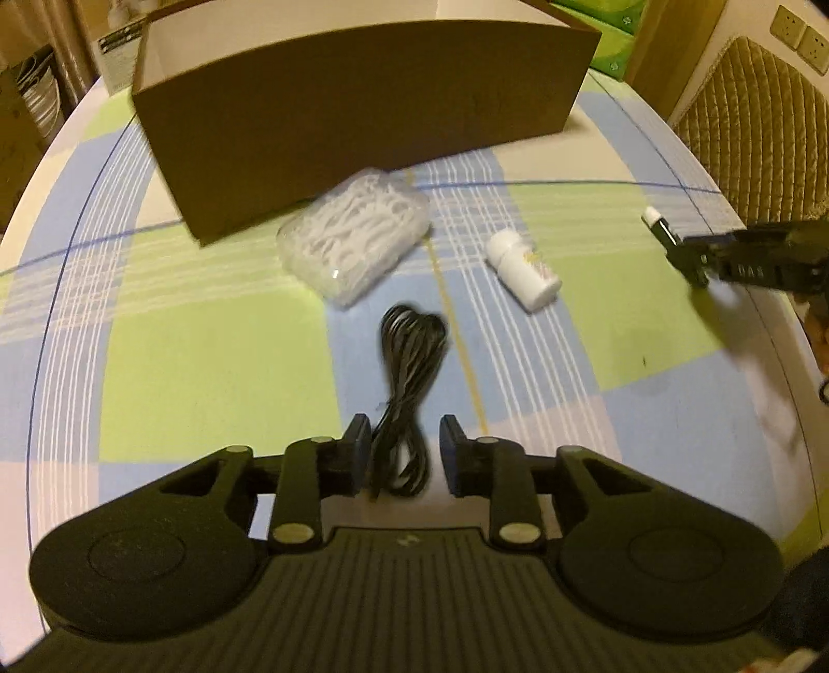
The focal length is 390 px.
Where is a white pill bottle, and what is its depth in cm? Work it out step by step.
Position in the image: (524, 269)
Edge pixels: (503, 284), (538, 255)
Size in pixels = sqrt((538 - 503)^2 + (284 - 255)^2) = 45 px
True size: about 2.6 cm
Distance from the camera = focal length * true size / size in pixels = 390 * 2.6 / 45 = 22.5 cm
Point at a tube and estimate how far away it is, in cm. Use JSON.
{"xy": [659, 224], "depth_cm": 25.5}
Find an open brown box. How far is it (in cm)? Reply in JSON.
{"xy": [363, 109], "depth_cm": 20.5}
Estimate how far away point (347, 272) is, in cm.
20.3
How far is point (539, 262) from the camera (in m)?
0.21
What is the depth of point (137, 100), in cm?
12.5
